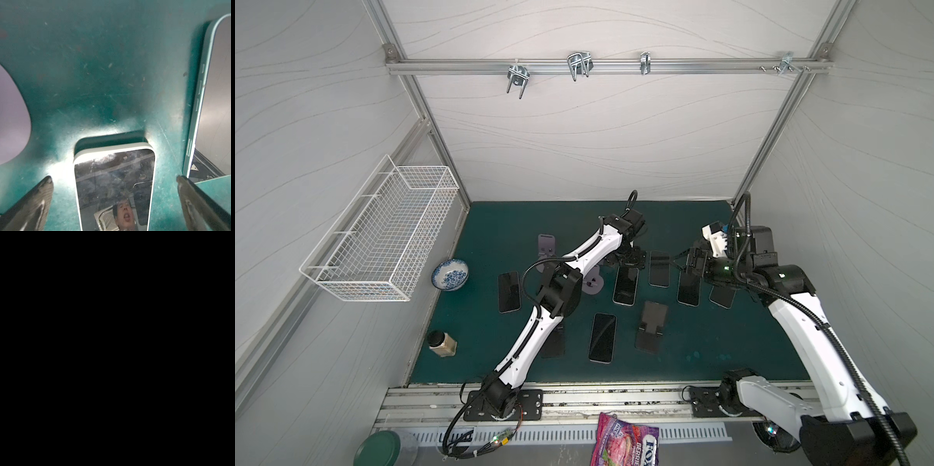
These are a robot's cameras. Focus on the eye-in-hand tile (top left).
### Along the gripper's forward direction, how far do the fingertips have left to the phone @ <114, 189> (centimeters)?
1.4

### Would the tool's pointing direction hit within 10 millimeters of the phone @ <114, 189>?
nope

